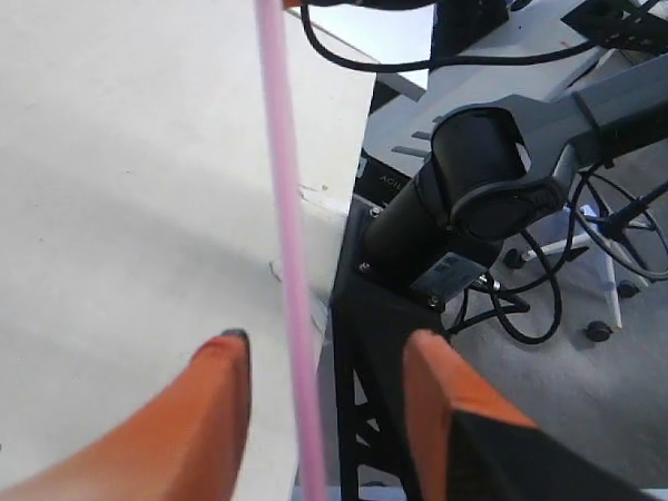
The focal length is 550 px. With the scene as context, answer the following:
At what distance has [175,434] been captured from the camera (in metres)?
0.08

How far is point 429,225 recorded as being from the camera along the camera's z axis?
0.46m

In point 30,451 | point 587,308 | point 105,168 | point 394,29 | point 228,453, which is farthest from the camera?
point 587,308

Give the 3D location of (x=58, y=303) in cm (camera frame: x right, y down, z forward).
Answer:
(-18.3, 3.5, 36.6)

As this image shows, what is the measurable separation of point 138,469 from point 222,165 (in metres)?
0.47

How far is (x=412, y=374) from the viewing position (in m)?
0.11

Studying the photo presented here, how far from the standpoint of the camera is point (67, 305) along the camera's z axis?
36.9cm

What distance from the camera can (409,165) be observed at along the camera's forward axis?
201.9 centimetres

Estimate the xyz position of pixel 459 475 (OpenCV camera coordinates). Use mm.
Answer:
(18, 33, 83)

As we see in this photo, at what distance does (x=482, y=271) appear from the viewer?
1.661ft

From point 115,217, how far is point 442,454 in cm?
38.7

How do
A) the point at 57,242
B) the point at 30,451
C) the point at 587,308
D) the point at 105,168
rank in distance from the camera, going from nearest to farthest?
the point at 30,451
the point at 57,242
the point at 105,168
the point at 587,308

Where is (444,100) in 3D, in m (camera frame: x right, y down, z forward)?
(0.372, -0.503, 1.825)

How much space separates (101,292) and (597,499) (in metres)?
0.38

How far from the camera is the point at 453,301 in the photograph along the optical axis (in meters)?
0.61

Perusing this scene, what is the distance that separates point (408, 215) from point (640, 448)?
7.660 feet

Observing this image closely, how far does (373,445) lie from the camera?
17.18 inches

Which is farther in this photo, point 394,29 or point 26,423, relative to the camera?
point 394,29

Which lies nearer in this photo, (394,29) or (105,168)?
(105,168)

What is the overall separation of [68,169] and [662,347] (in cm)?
310.3

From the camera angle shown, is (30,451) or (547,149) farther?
(547,149)

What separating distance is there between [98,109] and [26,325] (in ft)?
0.71

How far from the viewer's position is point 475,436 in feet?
0.26
